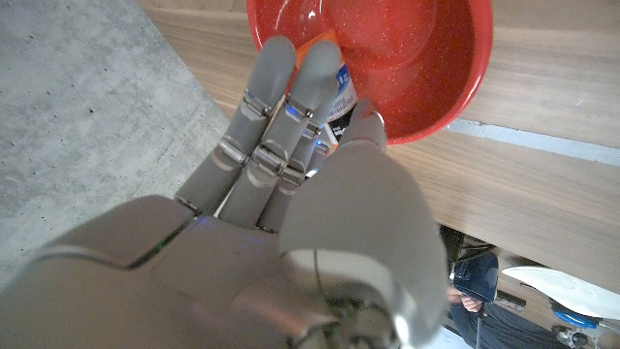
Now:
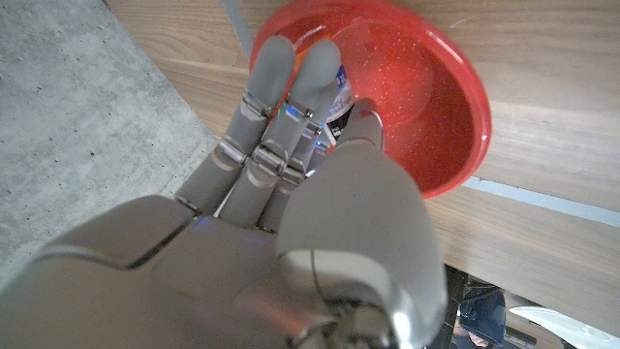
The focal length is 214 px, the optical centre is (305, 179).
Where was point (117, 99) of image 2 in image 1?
[112, 54]
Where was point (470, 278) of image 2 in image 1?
[466, 240]
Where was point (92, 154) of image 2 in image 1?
[91, 111]
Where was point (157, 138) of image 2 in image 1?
[155, 98]
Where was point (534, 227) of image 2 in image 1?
[531, 174]
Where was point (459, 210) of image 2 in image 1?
[458, 162]
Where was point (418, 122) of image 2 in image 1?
[420, 60]
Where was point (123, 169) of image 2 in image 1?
[123, 128]
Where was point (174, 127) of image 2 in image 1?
[172, 88]
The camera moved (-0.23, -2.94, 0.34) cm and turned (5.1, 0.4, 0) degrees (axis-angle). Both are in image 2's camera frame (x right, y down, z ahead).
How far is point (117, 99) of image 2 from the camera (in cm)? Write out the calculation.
Match in image 1: (112, 54)
Lens distortion: small, but non-square pixels can throw off triangulation
Depth by eye: about 31.9 cm
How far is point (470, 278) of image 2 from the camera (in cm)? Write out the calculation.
Match in image 1: (466, 240)
Lens distortion: small, but non-square pixels can throw off triangulation
Depth by eye: about 46.0 cm
